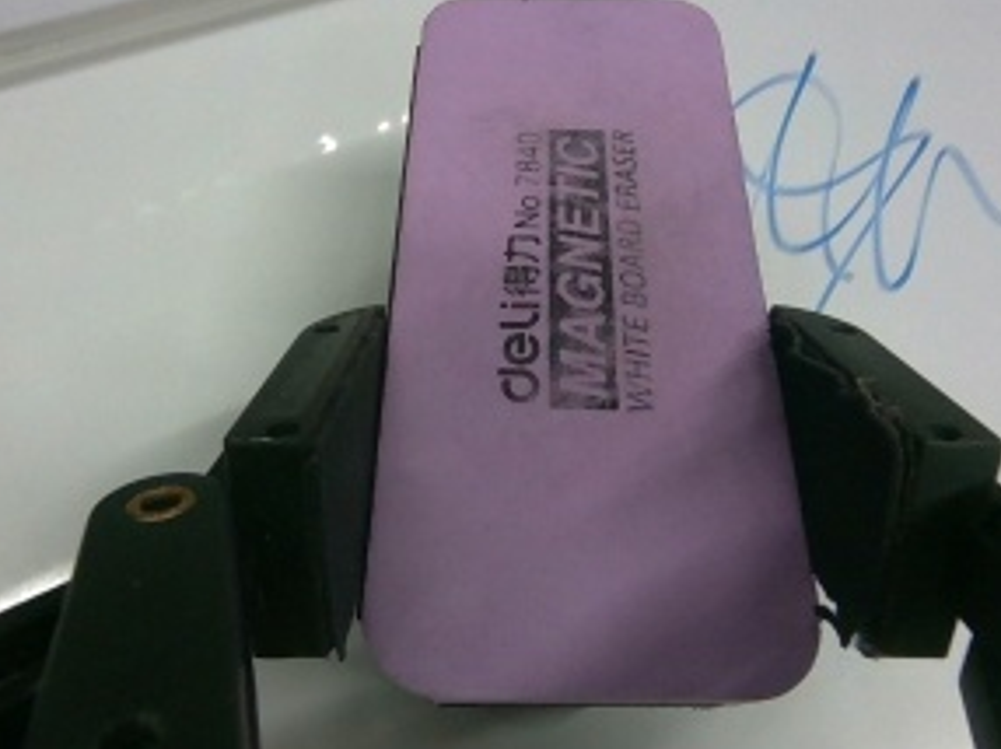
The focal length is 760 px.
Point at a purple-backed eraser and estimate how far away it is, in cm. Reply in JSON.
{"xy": [589, 579], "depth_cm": 8.3}
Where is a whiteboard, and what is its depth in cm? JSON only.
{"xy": [78, 239], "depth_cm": 15.3}
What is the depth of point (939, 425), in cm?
7.1
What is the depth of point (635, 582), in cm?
8.3
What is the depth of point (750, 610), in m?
0.082
